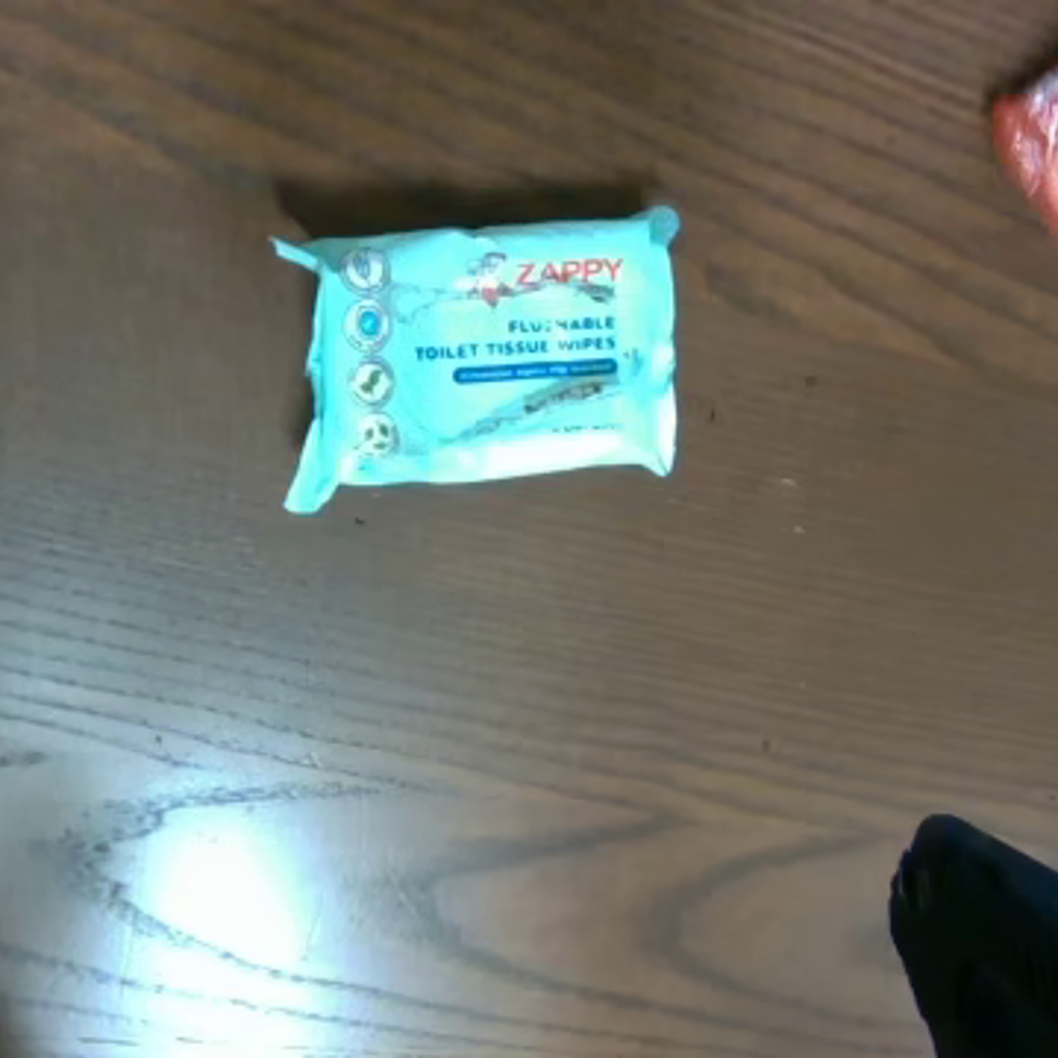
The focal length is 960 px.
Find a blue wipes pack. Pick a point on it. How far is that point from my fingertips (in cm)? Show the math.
Where the fingertips would meet: at (426, 868), depth ~ 9.5 cm
Blue wipes pack: at (492, 368), depth ~ 27.5 cm
Ahead = object depth - fingertip depth = 27.5 - 9.5 = 18.0 cm
Right of the fingertips ~ 1.7 cm
Down from the fingertips ~ -8.0 cm
Straight-line distance = sqrt(ahead**2 + right**2 + down**2) = sqrt(18.0**2 + 1.7**2 + (-8.0)**2) = 19.8 cm
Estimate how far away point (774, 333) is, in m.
0.326
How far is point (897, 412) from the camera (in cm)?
34.2
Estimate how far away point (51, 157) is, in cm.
26.9
